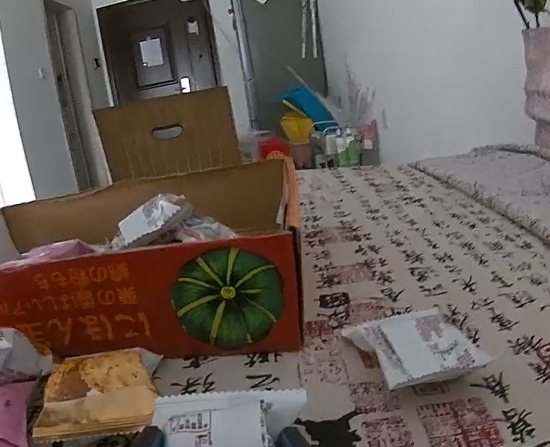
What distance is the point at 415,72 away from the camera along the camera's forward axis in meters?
1.501

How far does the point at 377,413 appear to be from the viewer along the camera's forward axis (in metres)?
0.188

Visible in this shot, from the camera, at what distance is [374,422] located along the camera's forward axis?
7.20 inches

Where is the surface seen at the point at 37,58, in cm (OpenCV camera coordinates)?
(-167.2, -132.4, 288.4)

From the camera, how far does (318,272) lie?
1.127 feet

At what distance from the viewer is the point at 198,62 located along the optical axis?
15.075ft

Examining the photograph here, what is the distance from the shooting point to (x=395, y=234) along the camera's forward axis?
1.346ft

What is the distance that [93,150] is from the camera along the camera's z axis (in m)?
3.870

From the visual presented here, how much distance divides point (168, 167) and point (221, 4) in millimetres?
3829

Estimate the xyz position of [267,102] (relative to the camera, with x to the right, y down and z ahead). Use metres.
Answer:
(-0.039, -0.847, 3.080)

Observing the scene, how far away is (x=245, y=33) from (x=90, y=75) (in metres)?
1.895

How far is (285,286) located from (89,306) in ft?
0.354

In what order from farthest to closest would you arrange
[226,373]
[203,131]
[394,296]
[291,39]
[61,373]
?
[291,39] > [203,131] > [394,296] > [226,373] > [61,373]

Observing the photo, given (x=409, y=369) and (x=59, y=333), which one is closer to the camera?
(x=409, y=369)

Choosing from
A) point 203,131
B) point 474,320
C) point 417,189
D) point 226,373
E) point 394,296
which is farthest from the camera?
point 203,131

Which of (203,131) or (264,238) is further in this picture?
(203,131)

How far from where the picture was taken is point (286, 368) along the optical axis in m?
0.229

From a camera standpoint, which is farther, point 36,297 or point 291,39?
point 291,39

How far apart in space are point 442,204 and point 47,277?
41.8 cm

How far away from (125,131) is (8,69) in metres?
1.911

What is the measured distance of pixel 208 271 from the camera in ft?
0.738

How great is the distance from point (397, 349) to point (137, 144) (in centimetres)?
112.9

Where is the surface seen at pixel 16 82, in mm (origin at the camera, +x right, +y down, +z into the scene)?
(-1620, -1022, 2528)
